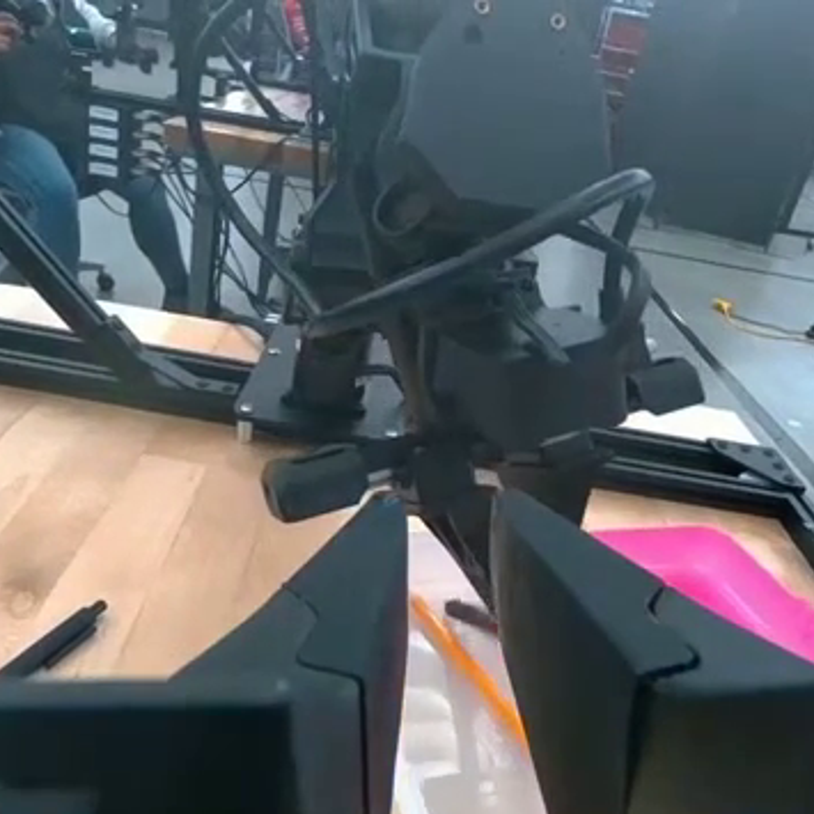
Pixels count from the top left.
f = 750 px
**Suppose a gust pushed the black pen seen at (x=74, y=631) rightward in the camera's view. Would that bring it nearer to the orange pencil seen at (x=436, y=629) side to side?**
yes

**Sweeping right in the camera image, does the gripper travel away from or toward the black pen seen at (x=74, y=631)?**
away from

